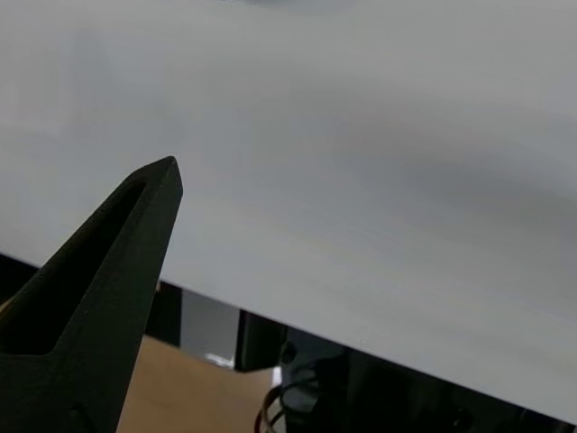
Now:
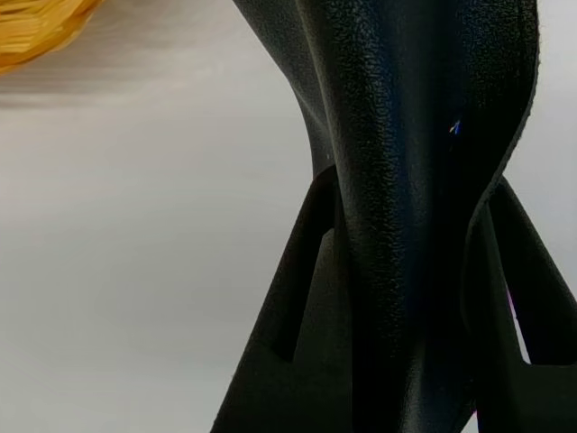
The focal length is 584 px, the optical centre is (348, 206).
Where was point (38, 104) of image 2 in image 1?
out of view
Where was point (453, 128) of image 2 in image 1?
moved
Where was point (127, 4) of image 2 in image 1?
out of view
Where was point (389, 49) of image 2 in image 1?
moved
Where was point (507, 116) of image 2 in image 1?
moved
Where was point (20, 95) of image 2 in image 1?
out of view
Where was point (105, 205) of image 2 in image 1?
out of view
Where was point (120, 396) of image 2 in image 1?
out of view
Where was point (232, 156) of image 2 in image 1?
out of view
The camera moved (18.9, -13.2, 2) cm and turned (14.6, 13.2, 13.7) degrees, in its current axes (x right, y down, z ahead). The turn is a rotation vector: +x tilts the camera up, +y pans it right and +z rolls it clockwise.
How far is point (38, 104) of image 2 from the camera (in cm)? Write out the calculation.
Same point in image 1: out of view, so can't triangulate
Depth ≈ 24.6 cm
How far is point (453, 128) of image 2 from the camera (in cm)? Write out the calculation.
Same point in image 1: it moved, so can't triangulate
Depth ≈ 9.8 cm
